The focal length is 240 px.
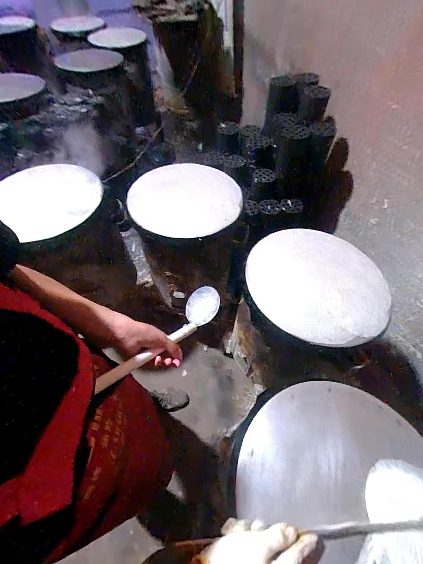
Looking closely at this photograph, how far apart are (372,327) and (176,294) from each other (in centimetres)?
65.1

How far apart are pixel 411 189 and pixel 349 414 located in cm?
85.8

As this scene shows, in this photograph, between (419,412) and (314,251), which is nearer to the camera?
(314,251)

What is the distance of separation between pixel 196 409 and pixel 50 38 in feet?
5.063

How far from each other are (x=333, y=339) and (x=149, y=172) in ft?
2.493

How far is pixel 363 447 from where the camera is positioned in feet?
1.469

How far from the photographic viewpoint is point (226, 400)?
119.2cm

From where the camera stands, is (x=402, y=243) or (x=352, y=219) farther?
(x=352, y=219)

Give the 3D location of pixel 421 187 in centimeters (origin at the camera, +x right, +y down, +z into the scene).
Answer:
(74.1, -33.3, 86.3)

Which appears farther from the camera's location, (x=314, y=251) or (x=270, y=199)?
(x=270, y=199)

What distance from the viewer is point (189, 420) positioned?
1.144 m

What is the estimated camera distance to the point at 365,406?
1.613 feet

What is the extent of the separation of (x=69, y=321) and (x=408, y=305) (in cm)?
118.7

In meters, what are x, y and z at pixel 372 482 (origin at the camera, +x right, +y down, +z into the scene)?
(0.275, 0.343, 0.417)

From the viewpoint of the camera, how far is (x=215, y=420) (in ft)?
3.706

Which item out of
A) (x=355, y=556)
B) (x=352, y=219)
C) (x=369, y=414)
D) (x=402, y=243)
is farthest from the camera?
(x=352, y=219)

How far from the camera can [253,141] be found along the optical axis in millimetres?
642

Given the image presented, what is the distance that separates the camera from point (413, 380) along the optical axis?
1.054 m

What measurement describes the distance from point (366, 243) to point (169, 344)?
3.395ft

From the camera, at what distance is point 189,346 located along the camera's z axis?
1.337m

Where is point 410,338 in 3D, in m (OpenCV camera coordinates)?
(0.836, 0.240, 1.029)

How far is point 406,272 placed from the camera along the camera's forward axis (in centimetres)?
97.4

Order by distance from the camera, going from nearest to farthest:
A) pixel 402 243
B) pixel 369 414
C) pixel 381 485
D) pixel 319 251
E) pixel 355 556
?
pixel 355 556 → pixel 381 485 → pixel 369 414 → pixel 319 251 → pixel 402 243
